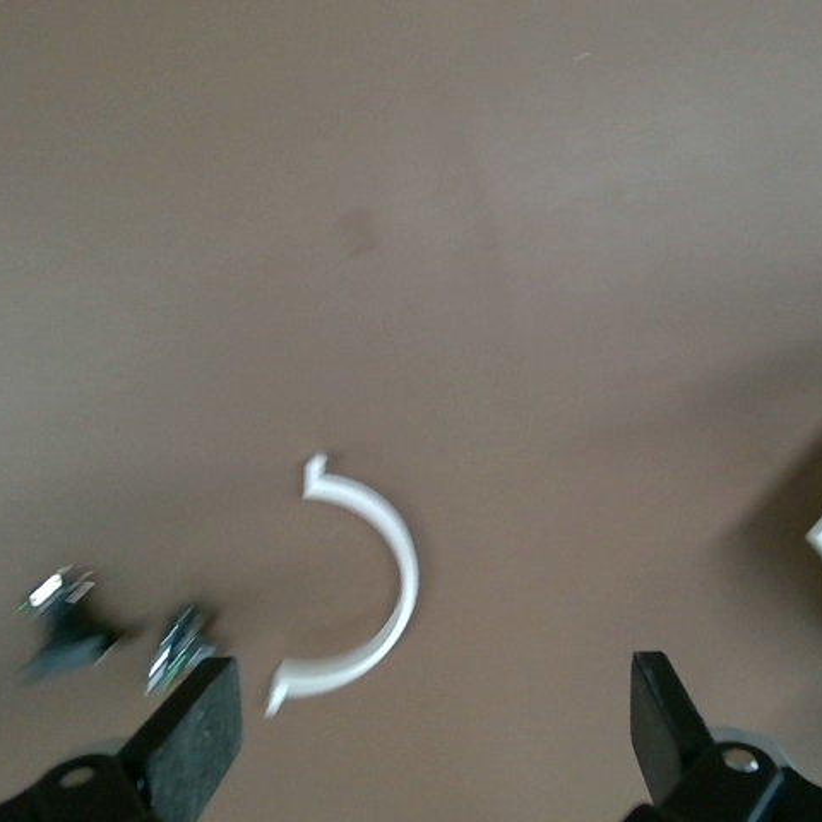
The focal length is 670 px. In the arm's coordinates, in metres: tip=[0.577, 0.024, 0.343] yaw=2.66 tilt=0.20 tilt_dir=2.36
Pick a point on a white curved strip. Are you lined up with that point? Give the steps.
White curved strip: pixel (298, 677)
Spot straight below the gripper: (379, 435)
Gap right in the image: about -0.072 m
Gap up in the image: about -0.184 m
Image right, in the arm's axes = (cos(yaw), sin(yaw)) = (cos(2.66), sin(2.66)) = (-0.886, 0.463)
Image up, in the arm's axes = (-sin(yaw), cos(yaw)) = (-0.463, -0.886)
Move = gap right * image right + gap up * image up = -0.072 * (-0.886, 0.463) + (-0.184) * (-0.463, -0.886) = (0.149, 0.130) m
Target = tip + move = (0.577, 0.024) + (0.149, 0.130) = (0.726, 0.154) m
Length of the move = sqrt(0.149^2 + 0.130^2) = 0.198 m
Lined up (within 0.02 m)? 0.198 >= 0.02, so no
